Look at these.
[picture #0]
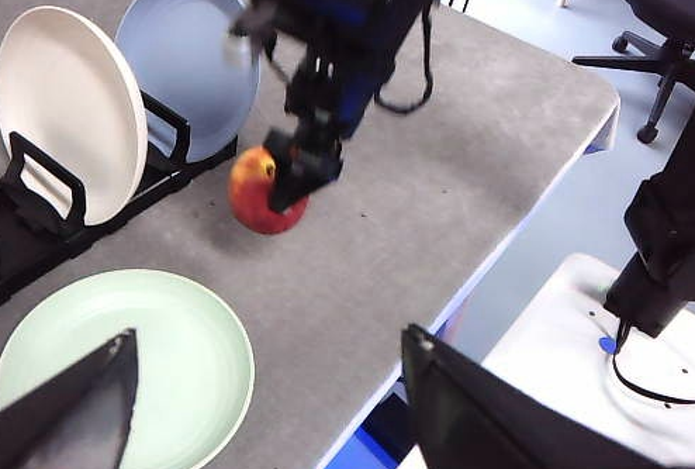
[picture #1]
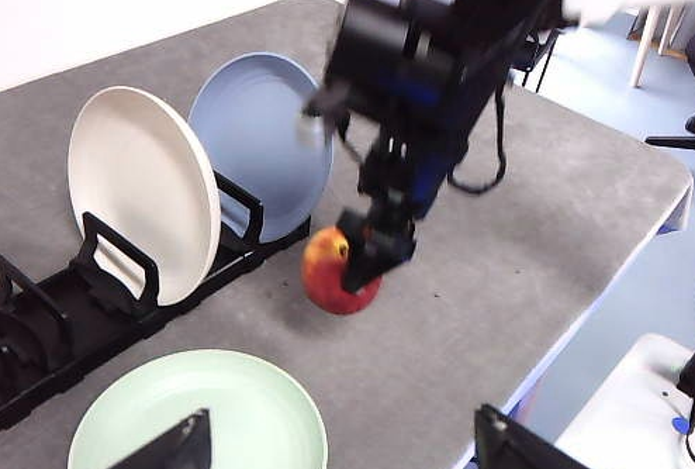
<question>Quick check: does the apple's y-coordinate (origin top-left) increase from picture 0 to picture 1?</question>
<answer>Yes.</answer>
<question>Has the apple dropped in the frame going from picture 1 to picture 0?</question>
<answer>No.</answer>
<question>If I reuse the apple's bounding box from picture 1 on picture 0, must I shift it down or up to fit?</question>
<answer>Up.</answer>
